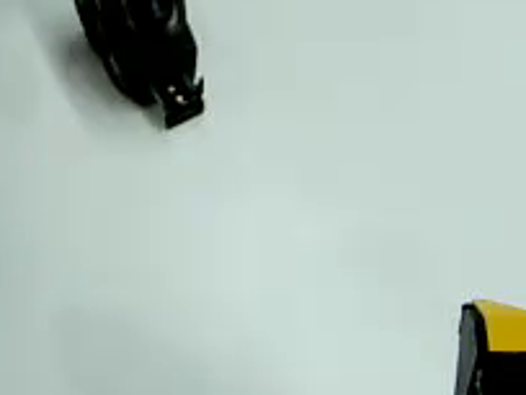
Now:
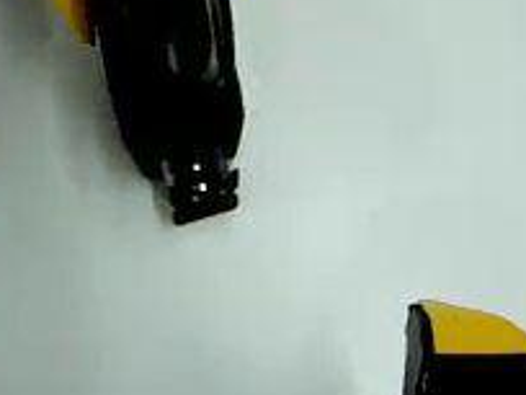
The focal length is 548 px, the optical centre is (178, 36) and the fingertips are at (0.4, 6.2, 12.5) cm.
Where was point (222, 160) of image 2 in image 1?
[188, 80]
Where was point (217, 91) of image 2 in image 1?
[178, 35]
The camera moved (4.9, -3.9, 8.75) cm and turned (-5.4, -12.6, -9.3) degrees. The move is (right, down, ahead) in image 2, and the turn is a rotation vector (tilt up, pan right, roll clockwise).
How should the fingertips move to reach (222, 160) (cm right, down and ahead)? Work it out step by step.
Same point in image 1: (188, 80)
Lens distortion: small
Corrected for the turn = (188, 80) rotated by (5.4, 12.6, 9.3) degrees = (307, 40)
Shift in y = 40 - 160 = -120 px
Pixels from centre = 40 - 36 = 4 px
Depth = (focal length * move down - pixels from centre * move ahead) / shift = (548 * (-3.9) - 4 * 8.75) / (-120) = (-2137.2 - 35) / (-120) = -2172.2 / (-120) = 18.1 cm
Right of the camera = (x - centre x) * depth / focal length = (222 - 178) * 18.1 / 548 = 1.5 cm
Down from the camera = (y - centre y) * depth / focal length = (160 - 36) * 18.1 / 548 = 4.1 cm
Offset = (right, down, depth) - fingertips = (1.5, 4.1, 18.1) - (0.4, 6.2, 12.5) = (1.1, -2.1, 5.6) cm
Between the fingers? no
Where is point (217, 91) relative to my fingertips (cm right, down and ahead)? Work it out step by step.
Same point in image 1: (178, 35)
Lens distortion: small
Corrected for the turn = (178, 35) rotated by (5.4, 12.6, 9.3) degrees = (305, -7)
Shift in y = -7 - 91 = -98 px
Pixels from centre = -7 - 36 = -43 px
Depth = (focal length * move down - pixels from centre * move ahead) / shift = (548 * (-3.9) - (-43) * 8.75) / (-98) = (-2137.2 - (-376.25)) / (-98) = -1760.95 / (-98) = 18.0 cm
Right of the camera = (x - centre x) * depth / focal length = (217 - 178) * 18.0 / 548 = 1.3 cm
Down from the camera = (y - centre y) * depth / focal length = (91 - 36) * 18.0 / 548 = 1.8 cm
Offset = (right, down, depth) - fingertips = (1.3, 1.8, 18.0) - (0.4, 6.2, 12.5) = (0.9, -4.4, 5.5) cm
Between the fingers? no
